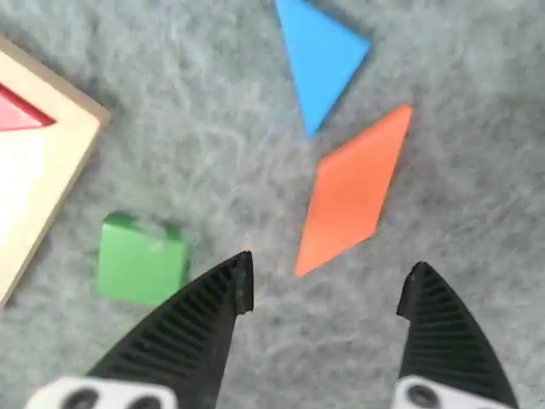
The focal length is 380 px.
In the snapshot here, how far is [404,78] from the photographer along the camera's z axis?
132mm

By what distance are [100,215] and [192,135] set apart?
5.4 centimetres

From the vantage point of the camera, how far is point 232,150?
14.5 cm

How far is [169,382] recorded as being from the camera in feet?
0.258

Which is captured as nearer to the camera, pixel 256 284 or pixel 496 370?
pixel 496 370

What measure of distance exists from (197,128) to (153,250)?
54mm

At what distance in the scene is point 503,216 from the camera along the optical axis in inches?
6.04

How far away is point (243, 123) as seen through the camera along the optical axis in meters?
0.140

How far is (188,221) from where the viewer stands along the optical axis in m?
0.159

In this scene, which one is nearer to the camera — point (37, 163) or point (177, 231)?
point (37, 163)

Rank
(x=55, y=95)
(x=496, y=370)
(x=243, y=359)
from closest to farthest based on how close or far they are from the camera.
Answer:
1. (x=496, y=370)
2. (x=55, y=95)
3. (x=243, y=359)

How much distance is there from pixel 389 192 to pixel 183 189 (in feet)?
0.266

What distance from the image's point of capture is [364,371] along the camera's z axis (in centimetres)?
19.5

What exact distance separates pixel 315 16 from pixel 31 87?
0.096 metres

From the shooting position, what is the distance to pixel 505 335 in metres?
0.181

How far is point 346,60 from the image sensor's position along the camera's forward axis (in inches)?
4.82

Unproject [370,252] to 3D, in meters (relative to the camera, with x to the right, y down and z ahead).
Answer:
(0.037, 0.020, 0.162)

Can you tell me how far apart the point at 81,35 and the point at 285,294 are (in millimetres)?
128

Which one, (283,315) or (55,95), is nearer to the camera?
(55,95)

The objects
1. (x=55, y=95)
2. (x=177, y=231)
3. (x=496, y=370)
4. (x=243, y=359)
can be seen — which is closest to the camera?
(x=496, y=370)

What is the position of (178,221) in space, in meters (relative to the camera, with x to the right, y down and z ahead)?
(-0.043, 0.007, 0.159)

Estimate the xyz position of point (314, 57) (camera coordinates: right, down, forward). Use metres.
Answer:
(0.011, -0.047, 0.122)

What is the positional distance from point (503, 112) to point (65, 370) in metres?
0.235
